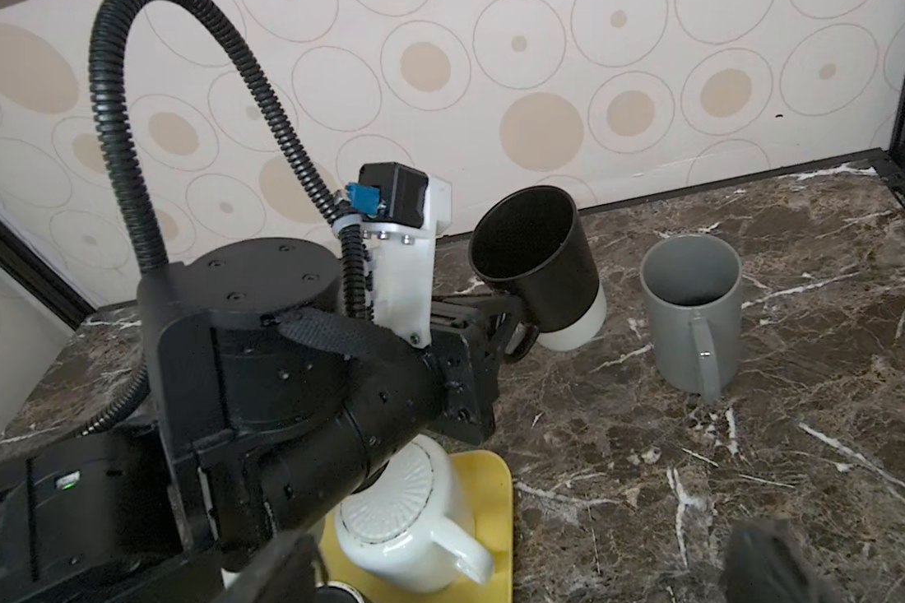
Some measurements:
1. If a box is put right beside the black mug seen at x=537, y=215 on its right-hand side in the picture, is it horizontally closer to the large grey mug seen at x=691, y=271 than the black mug seen at x=537, y=215 is?
A: yes
B: no
A
2. If the black mug seen at x=537, y=215 is dragged toward the large grey mug seen at x=691, y=271, which side of the black mug seen at x=537, y=215 trails, left or right?
A: right
B: left
B
